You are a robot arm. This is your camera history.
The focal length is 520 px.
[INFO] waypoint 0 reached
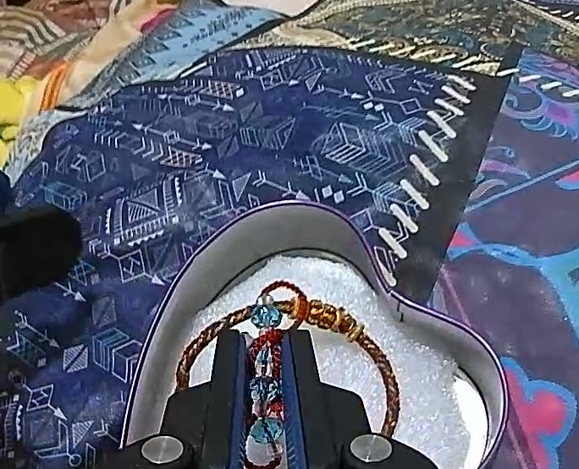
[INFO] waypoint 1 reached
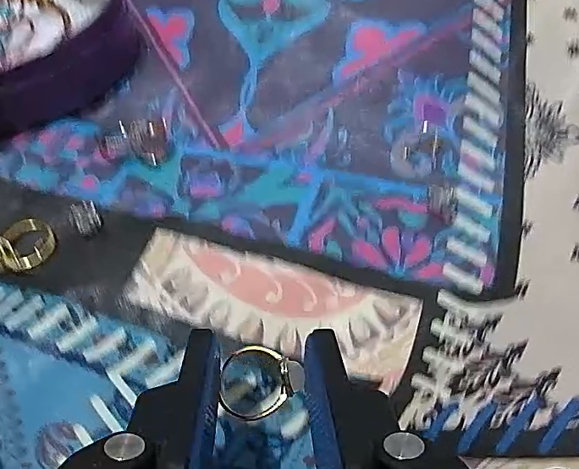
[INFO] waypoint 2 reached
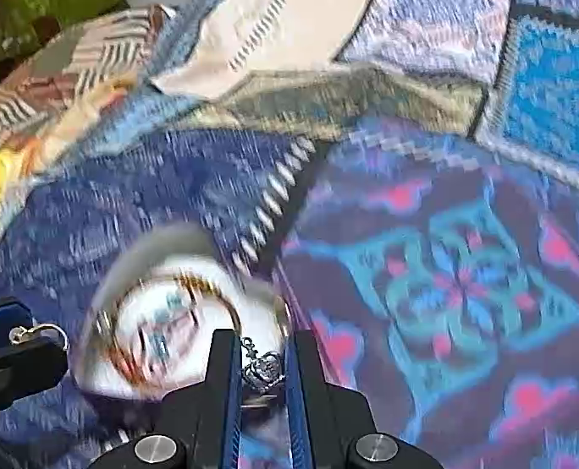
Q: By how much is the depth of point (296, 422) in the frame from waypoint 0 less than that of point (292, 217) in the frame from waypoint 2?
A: 19.4 centimetres
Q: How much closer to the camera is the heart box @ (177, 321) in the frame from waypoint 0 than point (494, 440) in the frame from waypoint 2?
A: 4.7 centimetres
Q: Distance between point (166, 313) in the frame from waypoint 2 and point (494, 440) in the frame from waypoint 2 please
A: Approx. 15.7 centimetres
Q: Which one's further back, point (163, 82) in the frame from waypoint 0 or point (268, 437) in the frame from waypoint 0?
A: Point (163, 82) in the frame from waypoint 0
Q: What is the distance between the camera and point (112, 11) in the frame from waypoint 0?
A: Approx. 81.1 centimetres
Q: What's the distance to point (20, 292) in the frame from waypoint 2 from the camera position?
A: Approx. 28.5 centimetres
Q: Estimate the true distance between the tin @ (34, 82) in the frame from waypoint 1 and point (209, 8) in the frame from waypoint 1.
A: Approx. 8.3 centimetres
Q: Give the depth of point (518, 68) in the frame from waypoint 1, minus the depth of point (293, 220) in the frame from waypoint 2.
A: -9.4 centimetres
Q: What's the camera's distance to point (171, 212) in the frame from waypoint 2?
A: Approx. 29.9 centimetres
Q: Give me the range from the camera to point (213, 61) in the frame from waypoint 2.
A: Approx. 53.8 centimetres
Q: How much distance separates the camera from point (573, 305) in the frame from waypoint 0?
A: Approx. 14.4 centimetres
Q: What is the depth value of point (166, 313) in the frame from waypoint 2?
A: Approx. 23.6 centimetres
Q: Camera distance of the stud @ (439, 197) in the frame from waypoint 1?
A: Approx. 17.3 centimetres
